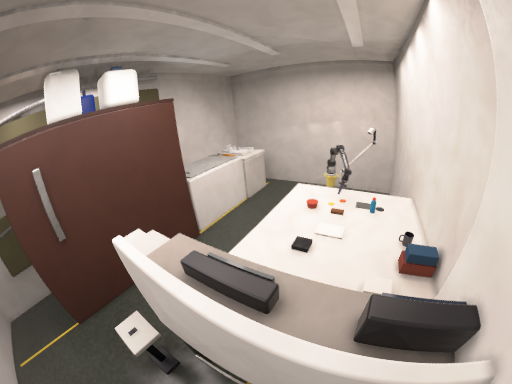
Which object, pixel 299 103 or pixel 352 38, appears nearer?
pixel 352 38

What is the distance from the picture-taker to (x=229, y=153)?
3.928 meters

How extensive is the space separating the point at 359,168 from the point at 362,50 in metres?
2.311

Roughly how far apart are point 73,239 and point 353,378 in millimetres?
2226

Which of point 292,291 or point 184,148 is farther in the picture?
point 184,148

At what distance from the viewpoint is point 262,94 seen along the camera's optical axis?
4.158m

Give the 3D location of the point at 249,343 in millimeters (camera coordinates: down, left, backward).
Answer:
(282, 12, -295)

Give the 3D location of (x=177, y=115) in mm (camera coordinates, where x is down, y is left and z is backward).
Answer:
(-1433, 1470, -3336)

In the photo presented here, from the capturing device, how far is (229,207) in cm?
353.5

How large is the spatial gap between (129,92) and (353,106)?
12.116 ft

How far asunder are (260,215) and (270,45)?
268.7 centimetres

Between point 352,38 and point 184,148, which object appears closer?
point 352,38

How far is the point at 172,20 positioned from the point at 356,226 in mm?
2347

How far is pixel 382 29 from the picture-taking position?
135.9 centimetres

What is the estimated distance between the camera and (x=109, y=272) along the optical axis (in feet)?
5.426

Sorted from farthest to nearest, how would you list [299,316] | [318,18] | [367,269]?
[318,18] → [367,269] → [299,316]

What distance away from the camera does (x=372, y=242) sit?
1.259m

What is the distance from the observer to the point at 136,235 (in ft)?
4.299

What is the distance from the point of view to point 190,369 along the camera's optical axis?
3.514 ft

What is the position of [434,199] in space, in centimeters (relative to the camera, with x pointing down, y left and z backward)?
(5.7, -134.7, -107.1)

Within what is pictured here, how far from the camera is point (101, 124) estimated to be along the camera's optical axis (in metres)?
1.449

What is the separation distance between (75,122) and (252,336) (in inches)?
82.16

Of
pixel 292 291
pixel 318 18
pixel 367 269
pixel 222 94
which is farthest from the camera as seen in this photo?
pixel 222 94
